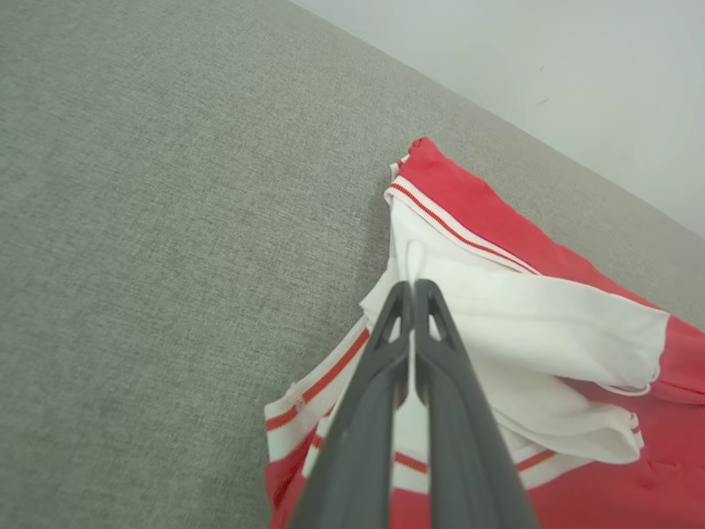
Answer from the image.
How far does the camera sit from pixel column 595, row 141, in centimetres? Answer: 56.8 centimetres.
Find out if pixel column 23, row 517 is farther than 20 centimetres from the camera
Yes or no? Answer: No.
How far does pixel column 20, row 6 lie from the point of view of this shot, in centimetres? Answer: 21.9 centimetres.
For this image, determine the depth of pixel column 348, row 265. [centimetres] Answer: 18.4 centimetres.
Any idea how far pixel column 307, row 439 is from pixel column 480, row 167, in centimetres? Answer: 23.1 centimetres.
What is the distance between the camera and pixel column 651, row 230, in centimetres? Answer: 35.6 centimetres.
